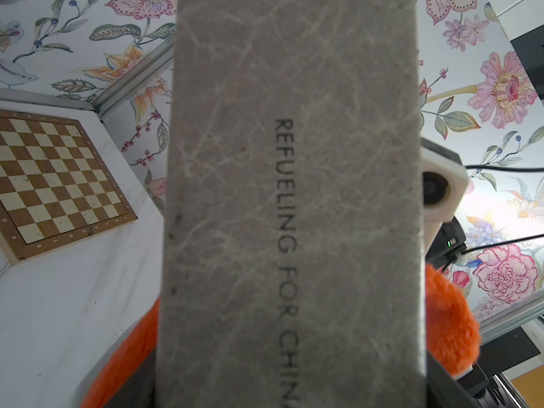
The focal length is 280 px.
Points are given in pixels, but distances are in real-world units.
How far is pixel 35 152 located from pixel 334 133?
1.953ft

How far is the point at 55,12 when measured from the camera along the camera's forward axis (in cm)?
47.8

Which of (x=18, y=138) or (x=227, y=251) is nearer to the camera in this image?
(x=227, y=251)

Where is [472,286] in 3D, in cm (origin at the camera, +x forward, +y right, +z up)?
(73.2, 54.4, -20.6)

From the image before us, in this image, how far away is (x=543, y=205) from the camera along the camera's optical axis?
661mm

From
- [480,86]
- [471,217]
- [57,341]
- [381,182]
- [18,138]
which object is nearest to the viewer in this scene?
[381,182]

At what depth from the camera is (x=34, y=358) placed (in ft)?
1.236

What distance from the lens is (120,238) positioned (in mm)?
580

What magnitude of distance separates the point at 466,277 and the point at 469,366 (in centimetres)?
74.3

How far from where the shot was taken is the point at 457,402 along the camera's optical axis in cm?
7.2

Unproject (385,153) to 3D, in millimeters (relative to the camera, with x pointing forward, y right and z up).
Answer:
(67, 28, 12)

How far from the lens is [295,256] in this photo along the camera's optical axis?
0.070 metres

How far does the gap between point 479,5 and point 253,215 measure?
852 mm

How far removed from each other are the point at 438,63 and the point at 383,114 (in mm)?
752

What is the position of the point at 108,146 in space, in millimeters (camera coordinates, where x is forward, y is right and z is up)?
(676, -385, 131)

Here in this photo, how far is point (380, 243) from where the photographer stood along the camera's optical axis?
0.068m

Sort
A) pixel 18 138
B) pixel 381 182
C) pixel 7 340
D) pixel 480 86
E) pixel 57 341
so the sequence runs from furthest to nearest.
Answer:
pixel 480 86 → pixel 18 138 → pixel 57 341 → pixel 7 340 → pixel 381 182

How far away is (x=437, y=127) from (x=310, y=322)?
0.756m

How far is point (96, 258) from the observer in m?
0.515

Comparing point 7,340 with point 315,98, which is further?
point 7,340

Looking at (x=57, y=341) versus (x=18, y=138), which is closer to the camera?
(x=57, y=341)

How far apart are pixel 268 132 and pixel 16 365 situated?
458 mm

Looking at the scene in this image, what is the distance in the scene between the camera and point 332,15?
0.067 m
